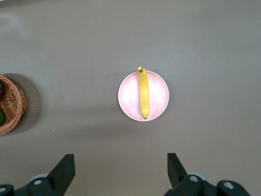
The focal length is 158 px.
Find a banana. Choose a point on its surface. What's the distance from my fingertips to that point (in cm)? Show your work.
Where the fingertips would meet: pixel (121, 156), depth ≈ 16.4 cm
Banana: pixel (143, 92), depth ≈ 57.7 cm
Forward = object depth − fingertip depth = 57.7 − 16.4 = 41.3 cm
Right of the fingertips ≈ 5.2 cm
Down from the fingertips ≈ -8.1 cm
Distance = √(forward² + right² + down²) = √(41.3² + 5.2² + (-8.1)²) = 42.4 cm
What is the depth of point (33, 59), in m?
0.64
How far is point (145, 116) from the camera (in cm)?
58.8
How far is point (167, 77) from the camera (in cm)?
62.2
